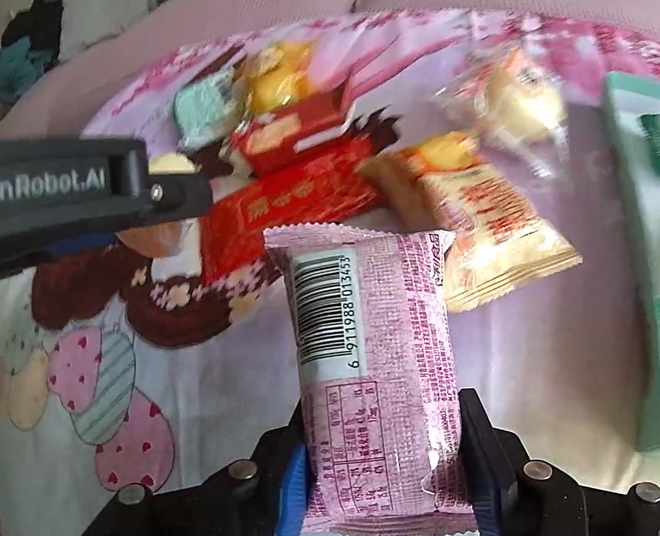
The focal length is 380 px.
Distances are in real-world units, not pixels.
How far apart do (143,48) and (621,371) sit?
32.45 inches

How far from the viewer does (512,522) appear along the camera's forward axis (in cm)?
5.8

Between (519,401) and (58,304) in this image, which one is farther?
(58,304)

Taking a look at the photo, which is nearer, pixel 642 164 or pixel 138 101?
pixel 642 164

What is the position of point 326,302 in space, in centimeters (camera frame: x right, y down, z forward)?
(-0.1, 0.9, 10.4)

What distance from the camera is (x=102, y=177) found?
74 millimetres

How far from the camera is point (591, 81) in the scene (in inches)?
8.53

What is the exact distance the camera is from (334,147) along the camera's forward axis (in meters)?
0.225

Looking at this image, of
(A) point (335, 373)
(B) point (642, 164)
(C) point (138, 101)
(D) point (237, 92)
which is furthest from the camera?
(C) point (138, 101)

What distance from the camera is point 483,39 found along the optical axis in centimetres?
27.5

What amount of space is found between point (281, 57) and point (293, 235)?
0.188 meters

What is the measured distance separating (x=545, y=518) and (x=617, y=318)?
12.4cm

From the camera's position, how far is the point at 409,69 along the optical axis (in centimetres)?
27.0

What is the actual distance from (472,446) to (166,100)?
0.406 metres

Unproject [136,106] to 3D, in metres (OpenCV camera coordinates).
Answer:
(-0.228, -0.186, 0.374)

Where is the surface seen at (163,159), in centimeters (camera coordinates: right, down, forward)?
(-7.6, -4.9, 15.7)

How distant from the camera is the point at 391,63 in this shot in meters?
0.281

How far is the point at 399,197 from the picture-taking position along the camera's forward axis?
18.0cm

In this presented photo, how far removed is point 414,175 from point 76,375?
0.241 metres

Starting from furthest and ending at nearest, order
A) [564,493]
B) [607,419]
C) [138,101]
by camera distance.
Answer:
[138,101] > [607,419] > [564,493]

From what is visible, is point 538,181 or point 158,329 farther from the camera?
point 158,329

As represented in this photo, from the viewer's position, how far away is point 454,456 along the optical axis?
0.273 ft

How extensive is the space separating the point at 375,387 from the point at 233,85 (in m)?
0.267
